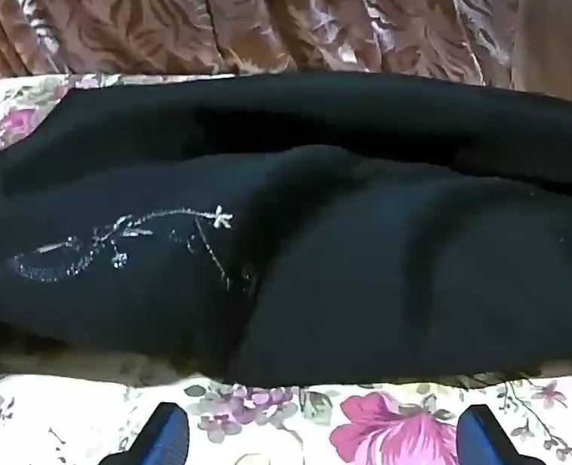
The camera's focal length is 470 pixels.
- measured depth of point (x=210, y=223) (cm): 21.7
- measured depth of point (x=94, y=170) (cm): 32.3
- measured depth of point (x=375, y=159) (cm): 31.2
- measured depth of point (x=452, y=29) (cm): 42.6
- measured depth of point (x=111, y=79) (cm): 53.5
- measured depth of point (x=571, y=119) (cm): 30.2
